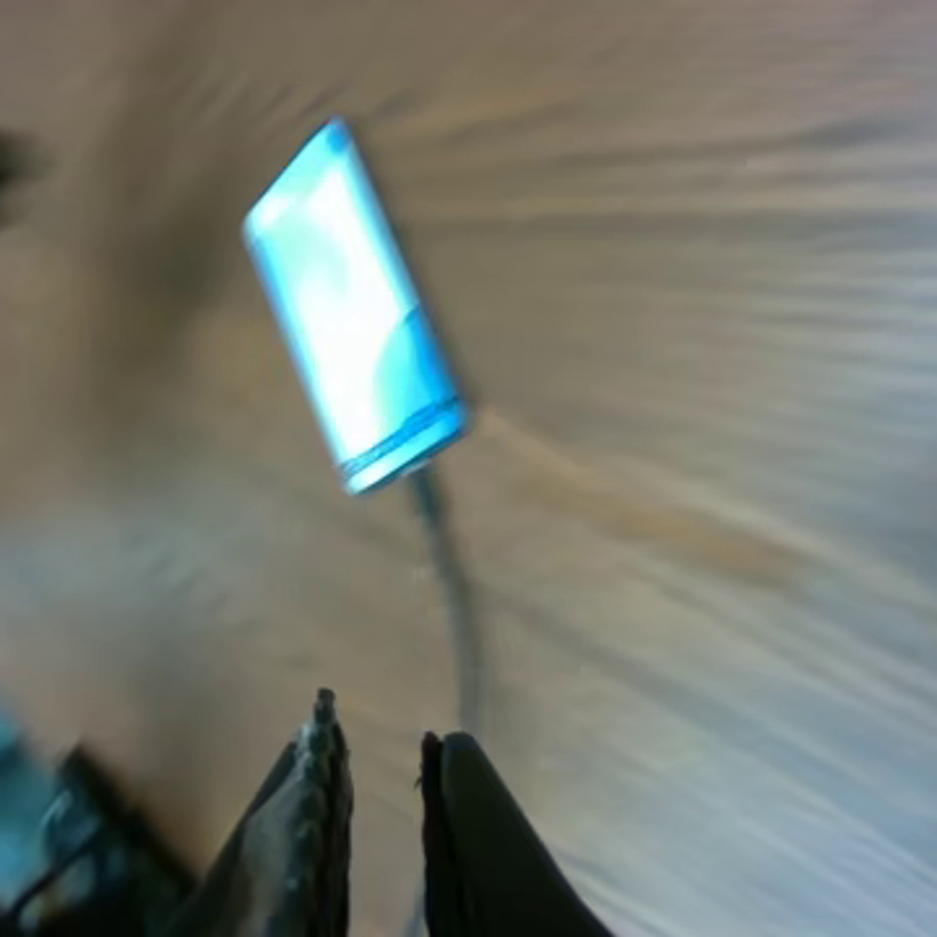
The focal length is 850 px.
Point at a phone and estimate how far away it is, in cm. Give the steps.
Pixel: (352, 311)
Edges: (290, 161), (414, 467)
Span in pixels = √((414 − 290)² + (467 − 161)²) = 330 px
Real span ≈ 15.9 cm
Distance from the camera = focal length × real span / span in pixels = 850 × 15.9 / 330 = 41.0 cm
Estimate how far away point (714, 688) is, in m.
0.296
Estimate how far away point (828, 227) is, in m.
0.254
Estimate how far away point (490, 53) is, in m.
0.329
